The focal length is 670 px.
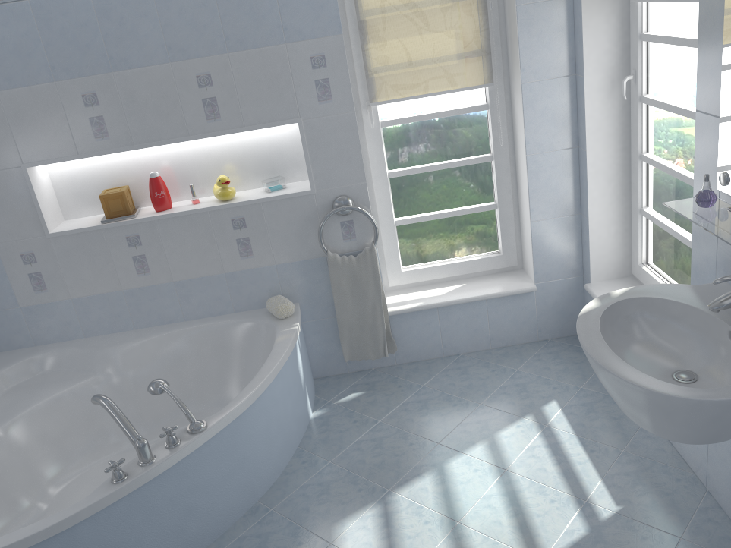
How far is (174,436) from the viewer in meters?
2.40

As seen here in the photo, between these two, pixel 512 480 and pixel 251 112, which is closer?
pixel 512 480

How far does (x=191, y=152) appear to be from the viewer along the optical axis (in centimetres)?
326

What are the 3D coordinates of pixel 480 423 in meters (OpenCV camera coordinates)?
(0.51, 0.66, 2.97)

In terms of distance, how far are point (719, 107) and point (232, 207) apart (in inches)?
81.8

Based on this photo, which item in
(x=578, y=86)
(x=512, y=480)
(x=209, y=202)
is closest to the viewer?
(x=512, y=480)

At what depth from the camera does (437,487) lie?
2.64 meters

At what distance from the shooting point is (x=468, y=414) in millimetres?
3044

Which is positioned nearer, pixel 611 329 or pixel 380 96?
pixel 611 329

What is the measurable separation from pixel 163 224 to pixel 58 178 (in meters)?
0.59

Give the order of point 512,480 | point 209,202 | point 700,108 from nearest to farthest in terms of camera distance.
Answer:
1. point 700,108
2. point 512,480
3. point 209,202

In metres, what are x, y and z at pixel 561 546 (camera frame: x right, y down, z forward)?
(0.66, 0.92, 2.28)

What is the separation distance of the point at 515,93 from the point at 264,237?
137 centimetres

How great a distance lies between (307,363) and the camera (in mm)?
3328

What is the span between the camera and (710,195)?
6.18 ft

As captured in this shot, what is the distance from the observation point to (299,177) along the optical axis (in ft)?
10.9

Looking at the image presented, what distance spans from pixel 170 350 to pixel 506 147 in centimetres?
193

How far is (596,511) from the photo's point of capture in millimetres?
2399

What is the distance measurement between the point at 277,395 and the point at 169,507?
2.10ft

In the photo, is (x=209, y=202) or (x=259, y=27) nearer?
(x=259, y=27)

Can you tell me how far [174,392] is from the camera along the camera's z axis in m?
3.28

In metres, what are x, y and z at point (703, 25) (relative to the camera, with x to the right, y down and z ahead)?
(0.97, -0.72, 1.93)

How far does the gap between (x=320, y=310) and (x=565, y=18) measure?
177 cm
